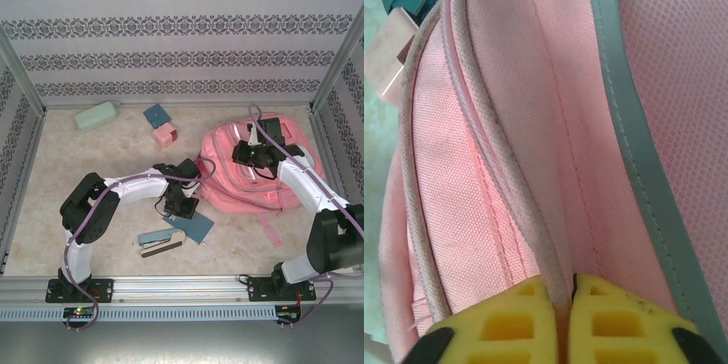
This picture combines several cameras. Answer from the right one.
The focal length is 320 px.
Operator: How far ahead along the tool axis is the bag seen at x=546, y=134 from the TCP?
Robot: Roughly 2.0 centimeters.
